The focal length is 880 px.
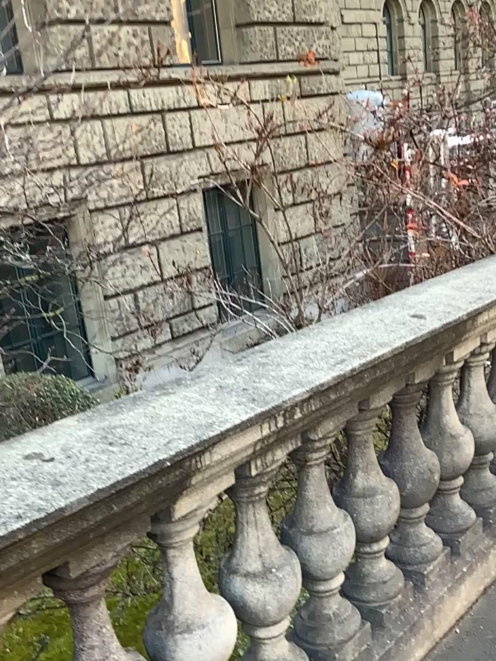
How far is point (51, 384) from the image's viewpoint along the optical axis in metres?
1.97

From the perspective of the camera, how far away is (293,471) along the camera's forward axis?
2.16 meters

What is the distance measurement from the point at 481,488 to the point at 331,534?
0.92 metres

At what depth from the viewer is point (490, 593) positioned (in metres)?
2.94

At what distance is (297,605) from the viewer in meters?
2.31

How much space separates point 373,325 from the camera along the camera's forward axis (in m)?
2.35

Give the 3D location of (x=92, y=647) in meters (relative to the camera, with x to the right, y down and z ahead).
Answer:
(-0.29, 0.60, 1.66)

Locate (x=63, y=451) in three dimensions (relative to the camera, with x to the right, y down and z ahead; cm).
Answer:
(-32, 21, 157)

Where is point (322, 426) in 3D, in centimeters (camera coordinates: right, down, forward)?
(19, 24, 218)

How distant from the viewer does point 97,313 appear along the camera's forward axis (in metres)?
2.23

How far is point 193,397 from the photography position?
5.95 feet

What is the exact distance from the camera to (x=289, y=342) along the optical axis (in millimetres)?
2225

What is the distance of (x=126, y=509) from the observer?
1.59 m
